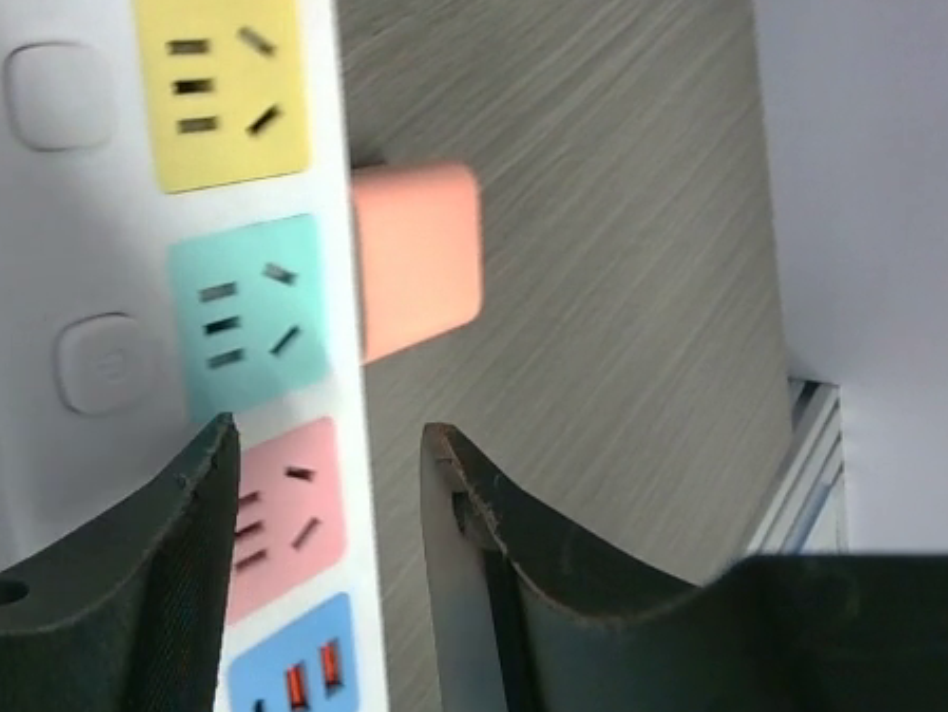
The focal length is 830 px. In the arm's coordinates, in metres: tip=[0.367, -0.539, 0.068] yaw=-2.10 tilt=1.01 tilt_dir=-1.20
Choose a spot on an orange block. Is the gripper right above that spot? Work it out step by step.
Orange block: at (419, 214)
Going straight down, the gripper lands at: (276, 411)
Error right in the picture ≈ 0.042 m
Error up in the picture ≈ 0.037 m
Picture right, in the arm's axes = (cos(yaw), sin(yaw)) = (cos(-2.10), sin(-2.10)) = (-0.505, -0.863)
Picture up, in the arm's axes = (-sin(yaw), cos(yaw)) = (0.863, -0.505)
Move = error right × picture right + error up × picture up = 0.042 × (-0.505, -0.863) + 0.037 × (0.863, -0.505) = (0.011, -0.055) m
Goal = tip + move = (0.367, -0.539) + (0.011, -0.055) = (0.378, -0.594) m
Distance to move = √(0.011² + (-0.055)²) = 0.056 m
Lined up (within 0.02 m)? 0.056 ≥ 0.02, so no
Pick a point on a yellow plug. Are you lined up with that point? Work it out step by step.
Yellow plug: at (220, 58)
Going straight down, the gripper lands at: (276, 411)
Error right in the picture ≈ -0.013 m
Error up in the picture ≈ 0.064 m
Picture right, in the arm's axes = (cos(yaw), sin(yaw)) = (cos(-2.10), sin(-2.10)) = (-0.505, -0.863)
Picture up, in the arm's axes = (-sin(yaw), cos(yaw)) = (0.863, -0.505)
Move = error right × picture right + error up × picture up = -0.013 × (-0.505, -0.863) + 0.064 × (0.863, -0.505) = (0.062, -0.021) m
Goal = tip + move = (0.367, -0.539) + (0.062, -0.021) = (0.429, -0.560) m
Distance to move = √(0.062² + (-0.021)²) = 0.065 m
Lined up (within 0.02 m)? 0.065 ≥ 0.02, so no
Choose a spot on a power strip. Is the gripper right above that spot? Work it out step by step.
Power strip: at (93, 9)
Going straight down, the gripper lands at: (276, 411)
Error right in the picture ≈ -0.035 m
Error up in the picture ≈ 0.068 m
Picture right, in the arm's axes = (cos(yaw), sin(yaw)) = (cos(-2.10), sin(-2.10)) = (-0.505, -0.863)
Picture up, in the arm's axes = (-sin(yaw), cos(yaw)) = (0.863, -0.505)
Move = error right × picture right + error up × picture up = -0.035 × (-0.505, -0.863) + 0.068 × (0.863, -0.505) = (0.076, -0.004) m
Goal = tip + move = (0.367, -0.539) + (0.076, -0.004) = (0.443, -0.543) m
Distance to move = √(0.076² + (-0.004)²) = 0.076 m
Lined up (within 0.02 m)? 0.076 ≥ 0.02, so no
